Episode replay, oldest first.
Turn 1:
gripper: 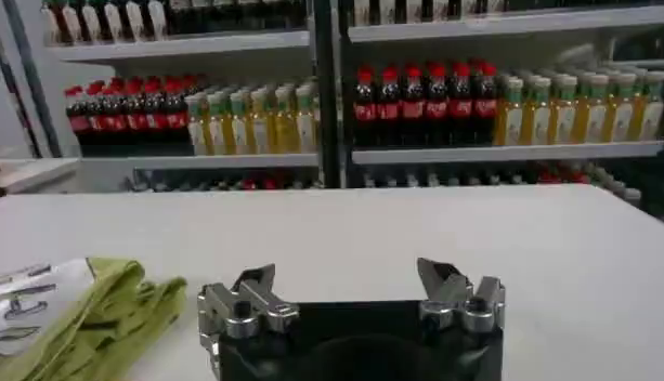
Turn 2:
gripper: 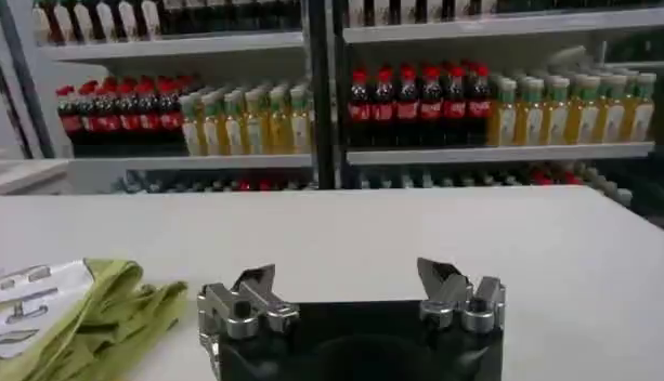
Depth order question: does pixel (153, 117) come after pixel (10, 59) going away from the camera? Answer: no
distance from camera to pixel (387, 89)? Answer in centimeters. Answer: 107.6 centimetres
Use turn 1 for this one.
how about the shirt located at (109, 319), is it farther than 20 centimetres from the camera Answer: yes
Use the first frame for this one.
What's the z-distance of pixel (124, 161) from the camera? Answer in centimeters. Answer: 123.0 centimetres
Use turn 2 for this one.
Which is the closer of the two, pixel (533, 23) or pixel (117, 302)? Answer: pixel (117, 302)
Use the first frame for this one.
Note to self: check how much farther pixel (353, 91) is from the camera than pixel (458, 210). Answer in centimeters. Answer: 55.5 centimetres
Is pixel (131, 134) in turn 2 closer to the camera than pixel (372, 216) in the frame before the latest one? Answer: no
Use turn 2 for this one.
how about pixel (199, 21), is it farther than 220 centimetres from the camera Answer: no
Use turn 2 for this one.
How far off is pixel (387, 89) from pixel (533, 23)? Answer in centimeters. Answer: 42.8 centimetres
